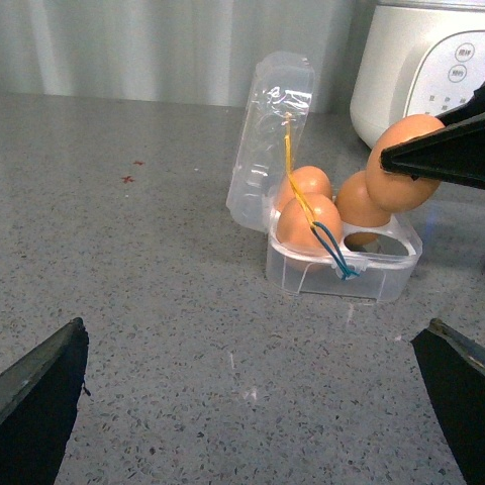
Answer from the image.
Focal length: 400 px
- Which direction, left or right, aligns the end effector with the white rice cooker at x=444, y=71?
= right
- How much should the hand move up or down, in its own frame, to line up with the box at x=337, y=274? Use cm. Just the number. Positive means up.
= -6.8
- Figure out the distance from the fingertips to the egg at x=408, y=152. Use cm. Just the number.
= 16.5
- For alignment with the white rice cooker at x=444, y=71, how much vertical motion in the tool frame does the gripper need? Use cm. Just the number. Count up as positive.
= +2.3
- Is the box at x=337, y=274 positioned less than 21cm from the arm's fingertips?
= Yes
